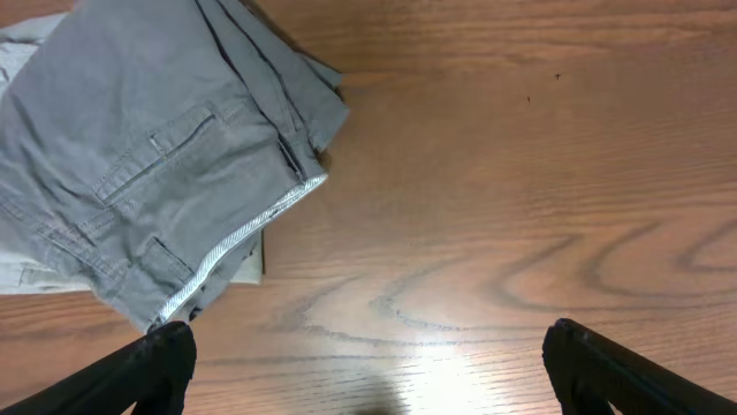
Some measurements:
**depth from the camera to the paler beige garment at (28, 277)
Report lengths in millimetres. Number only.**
348

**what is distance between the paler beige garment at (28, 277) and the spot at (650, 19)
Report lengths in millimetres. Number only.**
660

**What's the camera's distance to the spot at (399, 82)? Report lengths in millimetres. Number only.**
378

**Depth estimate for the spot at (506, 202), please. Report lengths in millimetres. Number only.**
374

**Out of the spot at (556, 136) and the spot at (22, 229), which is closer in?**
spot at (22, 229)

